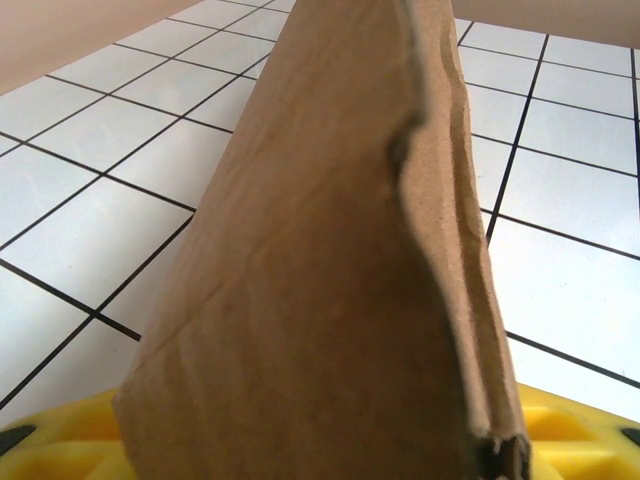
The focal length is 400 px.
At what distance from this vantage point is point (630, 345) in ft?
0.73

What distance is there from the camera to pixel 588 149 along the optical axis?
351 mm

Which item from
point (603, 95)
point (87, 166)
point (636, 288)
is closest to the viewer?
point (636, 288)

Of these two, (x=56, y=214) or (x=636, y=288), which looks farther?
(x=56, y=214)

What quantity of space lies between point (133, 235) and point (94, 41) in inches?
15.05

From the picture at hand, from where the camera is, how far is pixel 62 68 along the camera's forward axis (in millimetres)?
458

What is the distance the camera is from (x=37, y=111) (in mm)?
393

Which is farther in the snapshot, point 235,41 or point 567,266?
point 235,41

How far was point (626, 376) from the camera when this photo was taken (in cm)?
21.2

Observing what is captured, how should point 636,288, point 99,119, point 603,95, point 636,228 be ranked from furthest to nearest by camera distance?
point 603,95 > point 99,119 > point 636,228 > point 636,288

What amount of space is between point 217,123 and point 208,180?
8.6cm

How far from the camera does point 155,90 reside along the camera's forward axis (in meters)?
0.42

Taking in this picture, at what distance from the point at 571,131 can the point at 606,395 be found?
10.41 inches

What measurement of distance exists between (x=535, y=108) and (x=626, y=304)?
237 mm

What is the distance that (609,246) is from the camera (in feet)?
0.90

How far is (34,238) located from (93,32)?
0.36 meters

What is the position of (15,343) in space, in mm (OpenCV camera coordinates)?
(-174, 58, 225)

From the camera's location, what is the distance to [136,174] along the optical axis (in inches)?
12.89

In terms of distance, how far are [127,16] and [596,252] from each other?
619mm

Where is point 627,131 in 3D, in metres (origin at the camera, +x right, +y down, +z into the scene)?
(0.293, -0.105, 0.371)

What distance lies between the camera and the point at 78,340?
0.23 meters

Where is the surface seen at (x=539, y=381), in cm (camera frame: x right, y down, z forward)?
(11.8, 7.4, 21.0)

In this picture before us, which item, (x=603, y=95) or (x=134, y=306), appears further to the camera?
(x=603, y=95)
